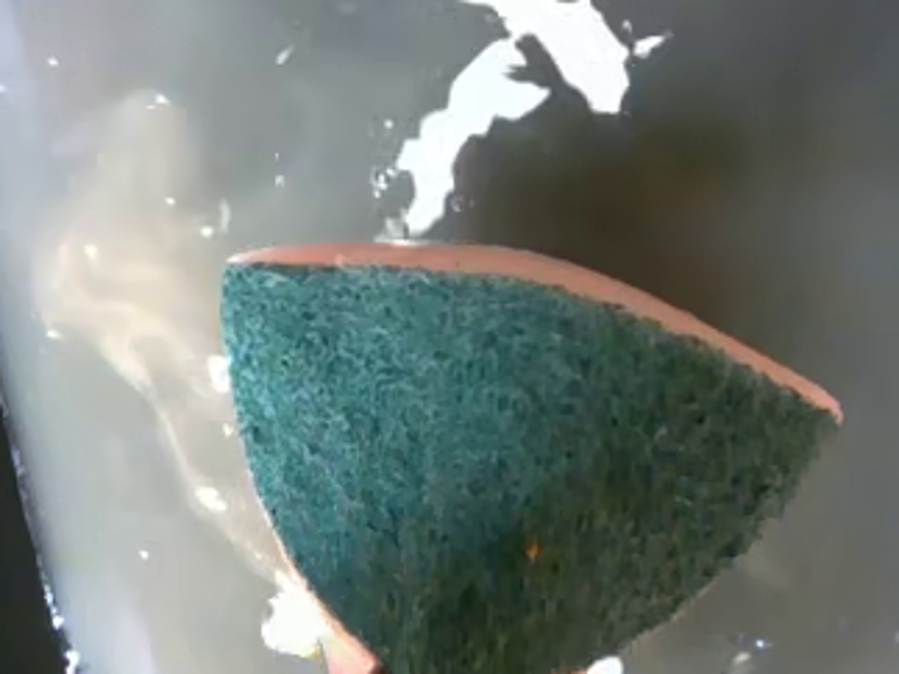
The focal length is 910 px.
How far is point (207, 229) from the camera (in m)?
0.15
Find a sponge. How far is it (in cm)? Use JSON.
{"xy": [530, 452], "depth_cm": 7.6}
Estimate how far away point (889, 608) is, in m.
0.15
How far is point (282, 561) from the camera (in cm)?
17.2
